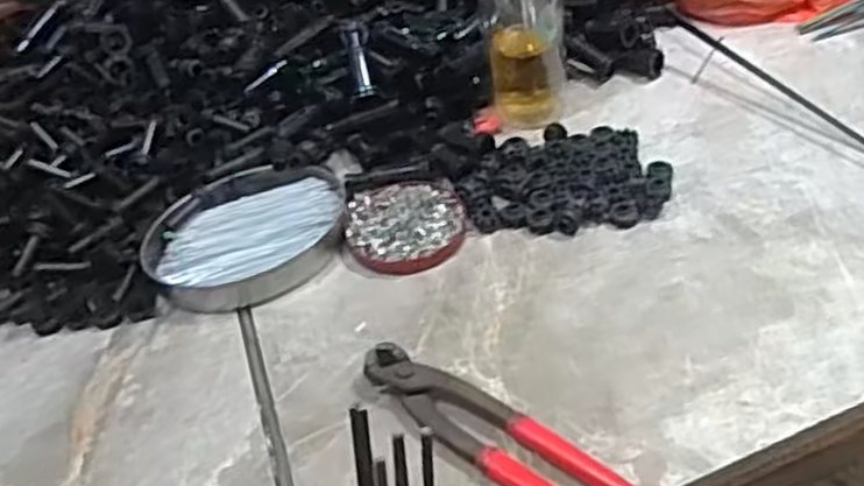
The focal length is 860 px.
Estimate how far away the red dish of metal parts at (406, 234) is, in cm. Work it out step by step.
Endpoints: (344, 229), (467, 229)
True size: about 8.5 cm
Size in pixels = 467 - 344 = 123 px
Distance = focal length * true size / size in pixels = 860 * 8.5 / 123 = 59.4 cm
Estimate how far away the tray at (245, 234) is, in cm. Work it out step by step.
Endpoints: (144, 273), (343, 187)
True size: about 14.9 cm
Size in pixels = sqrt((343 - 144)^2 + (273 - 187)^2) = 217 px
Distance = focal length * true size / size in pixels = 860 * 14.9 / 217 = 59.1 cm
